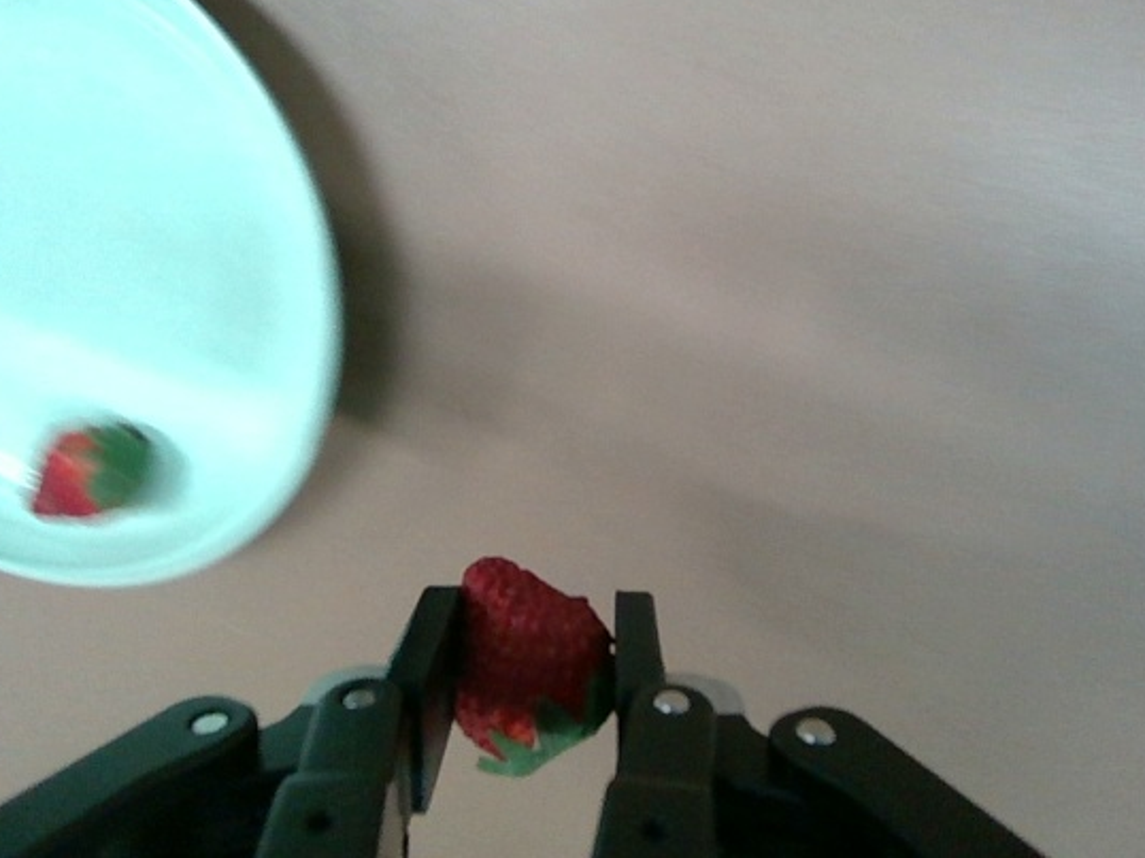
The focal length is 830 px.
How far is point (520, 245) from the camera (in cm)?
23.0
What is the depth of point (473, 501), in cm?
26.0
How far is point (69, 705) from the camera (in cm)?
31.4
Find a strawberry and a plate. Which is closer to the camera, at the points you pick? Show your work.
Strawberry: at (535, 678), depth ~ 14.1 cm
Plate: at (120, 256), depth ~ 24.3 cm
Depths: 14.1 < 24.3
Closer: strawberry
